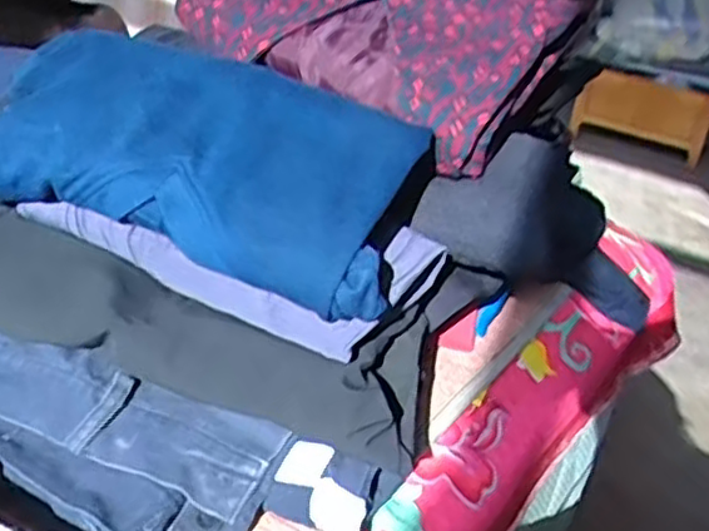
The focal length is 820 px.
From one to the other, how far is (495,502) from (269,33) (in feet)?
1.111

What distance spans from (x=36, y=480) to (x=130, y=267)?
129 millimetres

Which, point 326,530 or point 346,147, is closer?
point 326,530

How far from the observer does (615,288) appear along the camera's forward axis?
721 mm

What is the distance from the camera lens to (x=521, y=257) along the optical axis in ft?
1.720

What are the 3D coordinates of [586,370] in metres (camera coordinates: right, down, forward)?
(0.184, 0.083, 0.657)

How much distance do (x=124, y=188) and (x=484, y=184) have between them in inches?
9.08

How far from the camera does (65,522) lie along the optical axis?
1.346ft

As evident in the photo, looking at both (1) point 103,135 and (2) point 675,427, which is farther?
(2) point 675,427

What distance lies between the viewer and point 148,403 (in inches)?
17.32

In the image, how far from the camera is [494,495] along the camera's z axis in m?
0.506

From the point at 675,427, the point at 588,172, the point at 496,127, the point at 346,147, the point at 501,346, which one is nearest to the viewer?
the point at 346,147

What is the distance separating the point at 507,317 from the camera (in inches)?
25.68

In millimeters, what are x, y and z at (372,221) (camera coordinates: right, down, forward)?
(10, -24, 439)

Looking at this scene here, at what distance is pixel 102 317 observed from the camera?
1.410 ft

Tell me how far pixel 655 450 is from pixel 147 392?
3.245 feet

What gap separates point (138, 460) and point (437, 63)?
0.992 feet

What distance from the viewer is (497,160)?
1.832ft

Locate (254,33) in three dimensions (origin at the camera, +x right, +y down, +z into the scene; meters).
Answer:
(-0.068, -0.158, 0.560)

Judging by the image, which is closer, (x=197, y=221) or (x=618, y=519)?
(x=197, y=221)

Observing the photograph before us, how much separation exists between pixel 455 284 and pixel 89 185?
0.824 ft

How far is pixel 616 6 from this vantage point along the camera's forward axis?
244.4 cm

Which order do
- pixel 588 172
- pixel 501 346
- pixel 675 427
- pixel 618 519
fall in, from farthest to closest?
pixel 588 172, pixel 675 427, pixel 618 519, pixel 501 346
